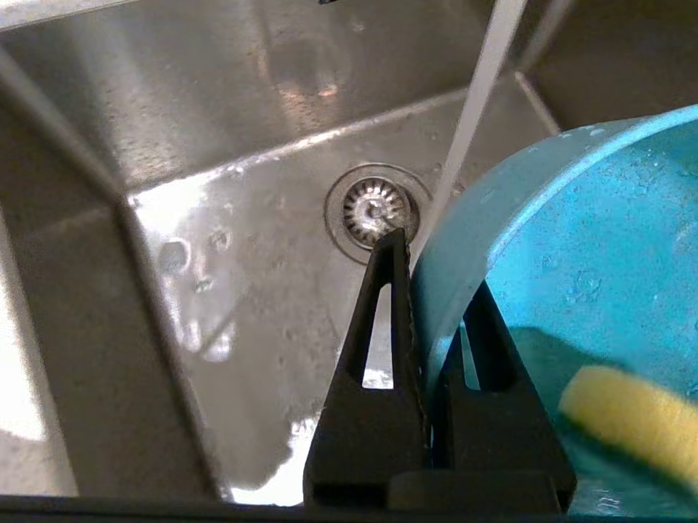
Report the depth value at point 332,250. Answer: It's roughly 0.465m from the lens.
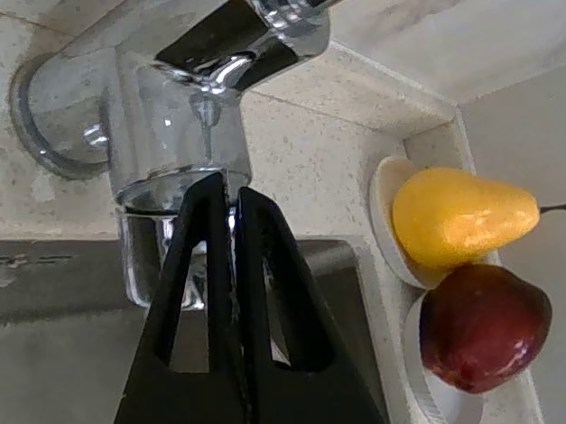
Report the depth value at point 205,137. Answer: It's roughly 0.193m from the lens.
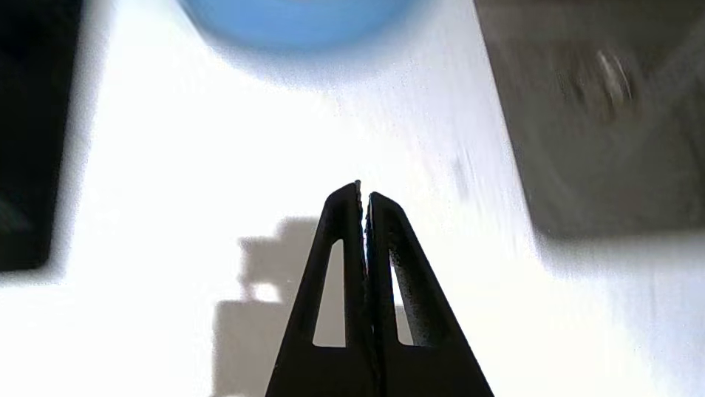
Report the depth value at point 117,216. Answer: It's roughly 0.267m from the lens.
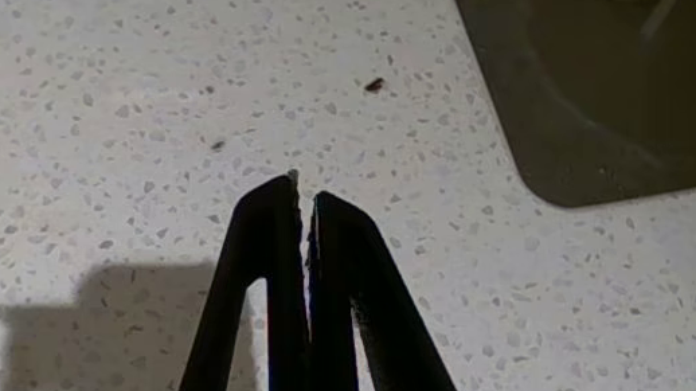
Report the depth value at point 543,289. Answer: It's roughly 0.272m from the lens.
